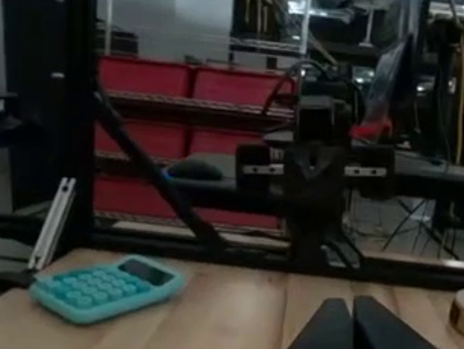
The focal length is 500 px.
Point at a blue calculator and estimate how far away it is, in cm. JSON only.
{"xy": [103, 286], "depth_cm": 55.9}
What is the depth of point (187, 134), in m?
2.744
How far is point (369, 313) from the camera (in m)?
0.096
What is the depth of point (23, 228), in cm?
77.9
